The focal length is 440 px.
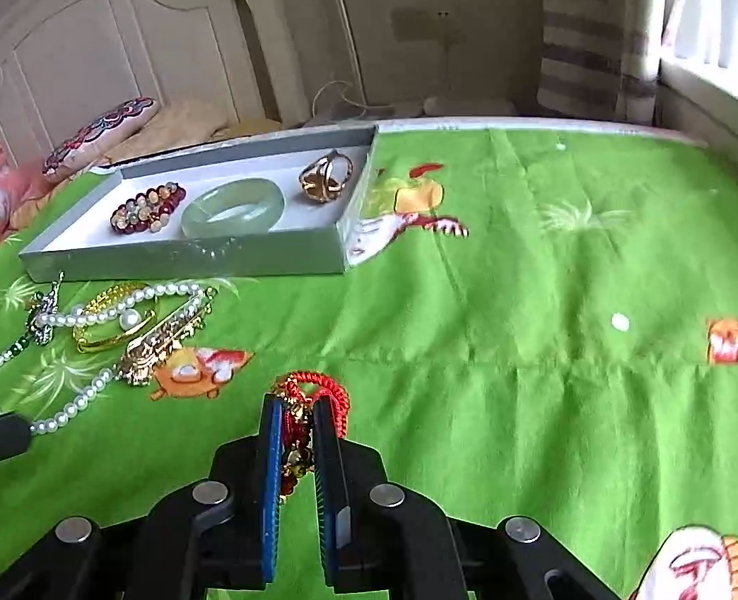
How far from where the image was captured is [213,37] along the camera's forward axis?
3.191ft

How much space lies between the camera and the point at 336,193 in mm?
317

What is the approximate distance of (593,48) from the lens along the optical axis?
0.582 metres

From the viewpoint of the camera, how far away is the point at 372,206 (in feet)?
0.988

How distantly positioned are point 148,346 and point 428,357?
0.143 metres

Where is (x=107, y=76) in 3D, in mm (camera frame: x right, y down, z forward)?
(-806, -733, 1077)

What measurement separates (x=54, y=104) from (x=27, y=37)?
299 mm

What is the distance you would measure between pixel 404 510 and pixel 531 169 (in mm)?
315

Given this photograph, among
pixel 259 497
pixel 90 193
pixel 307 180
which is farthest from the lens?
pixel 90 193

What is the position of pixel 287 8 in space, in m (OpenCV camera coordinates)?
(-0.178, -0.754, 0.928)

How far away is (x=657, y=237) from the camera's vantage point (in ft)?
0.760

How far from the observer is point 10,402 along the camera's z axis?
0.192m

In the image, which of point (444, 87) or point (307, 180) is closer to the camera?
point (307, 180)

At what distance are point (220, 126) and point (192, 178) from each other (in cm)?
80.5

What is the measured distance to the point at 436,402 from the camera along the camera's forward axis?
0.555 feet

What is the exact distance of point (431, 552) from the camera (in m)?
0.059

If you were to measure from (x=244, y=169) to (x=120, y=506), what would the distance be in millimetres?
316

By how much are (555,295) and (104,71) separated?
4.777 ft

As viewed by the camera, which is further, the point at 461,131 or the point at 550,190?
the point at 461,131

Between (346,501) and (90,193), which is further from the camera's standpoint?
(90,193)

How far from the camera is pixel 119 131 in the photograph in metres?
0.902

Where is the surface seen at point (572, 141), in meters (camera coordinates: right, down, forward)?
(0.196, -0.145, 0.359)

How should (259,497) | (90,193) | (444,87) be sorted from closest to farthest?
1. (259,497)
2. (90,193)
3. (444,87)
